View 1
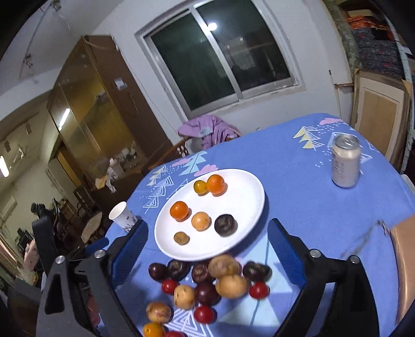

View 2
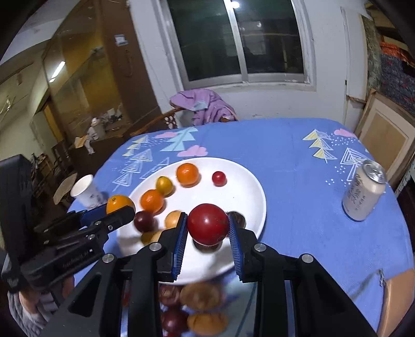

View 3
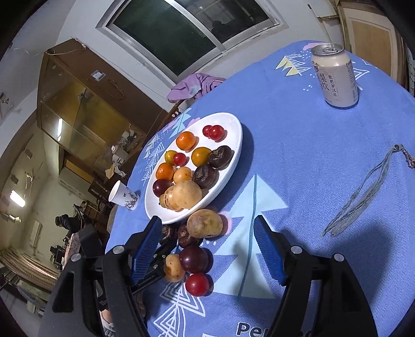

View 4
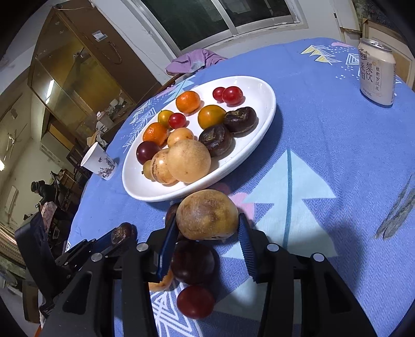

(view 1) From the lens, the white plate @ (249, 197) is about 13.2 inches away.
